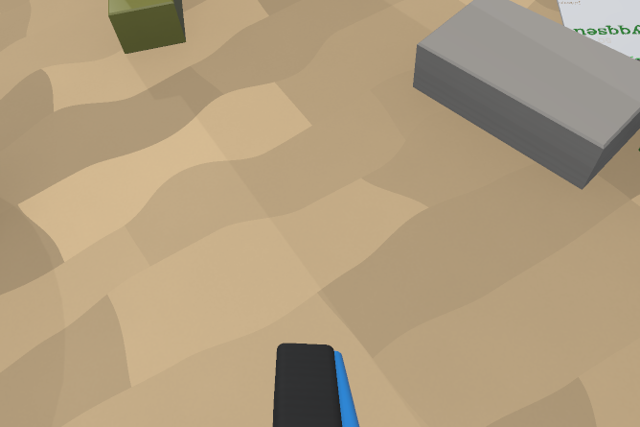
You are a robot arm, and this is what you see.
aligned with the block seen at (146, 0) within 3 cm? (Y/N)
N
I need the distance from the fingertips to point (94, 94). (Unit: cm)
11.7 cm
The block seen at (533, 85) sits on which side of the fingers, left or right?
right
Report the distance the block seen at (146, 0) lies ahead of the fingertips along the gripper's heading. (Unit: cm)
12.1 cm
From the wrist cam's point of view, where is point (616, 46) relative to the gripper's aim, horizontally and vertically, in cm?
13.6 cm right, then 3.7 cm up
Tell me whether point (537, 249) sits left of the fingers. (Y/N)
N
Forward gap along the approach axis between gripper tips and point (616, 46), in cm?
10.4 cm
